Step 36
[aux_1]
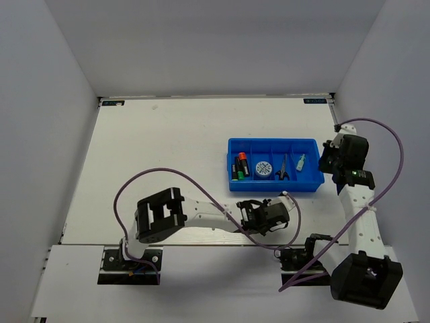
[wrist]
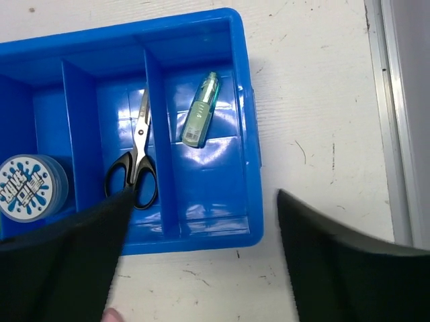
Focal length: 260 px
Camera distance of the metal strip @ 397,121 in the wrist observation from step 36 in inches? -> 11.7 inches
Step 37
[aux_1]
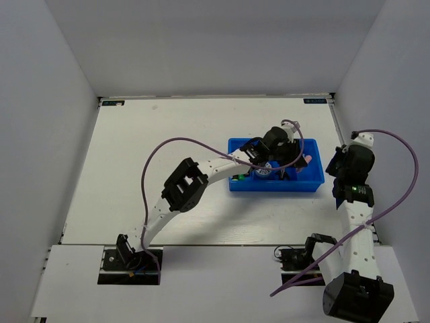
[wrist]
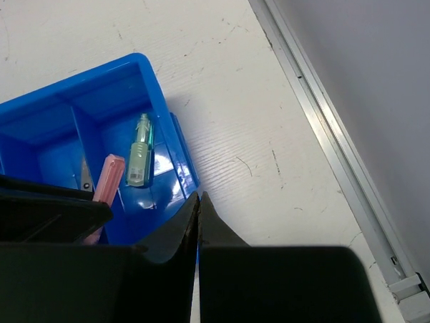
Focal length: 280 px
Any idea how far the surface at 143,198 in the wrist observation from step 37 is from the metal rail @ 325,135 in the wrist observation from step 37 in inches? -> 8.8 inches
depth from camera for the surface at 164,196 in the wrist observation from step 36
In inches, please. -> 10.3 inches
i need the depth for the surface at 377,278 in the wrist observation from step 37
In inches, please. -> 11.2 inches
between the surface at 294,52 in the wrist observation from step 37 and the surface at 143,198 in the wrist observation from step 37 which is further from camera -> the surface at 294,52 in the wrist observation from step 37
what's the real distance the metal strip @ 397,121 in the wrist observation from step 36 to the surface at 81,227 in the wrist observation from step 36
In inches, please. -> 13.2 inches
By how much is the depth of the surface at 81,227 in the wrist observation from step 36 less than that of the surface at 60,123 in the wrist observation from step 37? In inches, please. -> 8.4 inches
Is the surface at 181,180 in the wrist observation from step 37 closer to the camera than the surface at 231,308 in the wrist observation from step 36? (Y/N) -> Y
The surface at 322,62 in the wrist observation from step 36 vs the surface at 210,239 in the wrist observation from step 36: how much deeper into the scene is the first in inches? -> 2.8 inches
